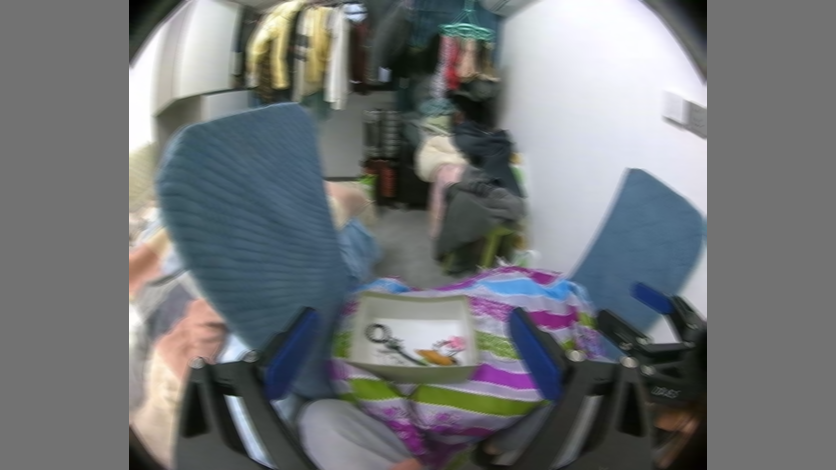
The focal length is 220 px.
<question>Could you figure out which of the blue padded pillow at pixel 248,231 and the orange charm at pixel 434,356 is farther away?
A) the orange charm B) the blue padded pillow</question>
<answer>A)</answer>
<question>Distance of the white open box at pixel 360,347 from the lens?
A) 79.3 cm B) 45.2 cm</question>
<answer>B)</answer>
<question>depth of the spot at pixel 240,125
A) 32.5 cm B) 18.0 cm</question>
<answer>B)</answer>
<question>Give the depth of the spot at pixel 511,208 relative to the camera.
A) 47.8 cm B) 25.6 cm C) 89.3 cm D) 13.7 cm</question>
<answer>C)</answer>
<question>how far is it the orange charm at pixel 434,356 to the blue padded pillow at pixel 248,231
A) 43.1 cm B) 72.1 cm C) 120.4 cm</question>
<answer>A)</answer>
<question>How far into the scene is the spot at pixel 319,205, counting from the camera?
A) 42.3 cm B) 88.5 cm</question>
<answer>A)</answer>
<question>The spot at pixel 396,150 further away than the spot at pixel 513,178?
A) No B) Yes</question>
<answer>B)</answer>
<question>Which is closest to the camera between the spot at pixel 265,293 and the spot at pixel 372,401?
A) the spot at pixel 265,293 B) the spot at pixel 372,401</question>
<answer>A)</answer>
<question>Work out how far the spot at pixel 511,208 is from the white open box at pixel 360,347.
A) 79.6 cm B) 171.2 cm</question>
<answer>A)</answer>
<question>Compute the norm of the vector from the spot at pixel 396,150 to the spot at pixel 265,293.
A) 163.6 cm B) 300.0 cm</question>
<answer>A)</answer>
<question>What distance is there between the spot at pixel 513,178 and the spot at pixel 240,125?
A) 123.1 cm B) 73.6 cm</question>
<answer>A)</answer>
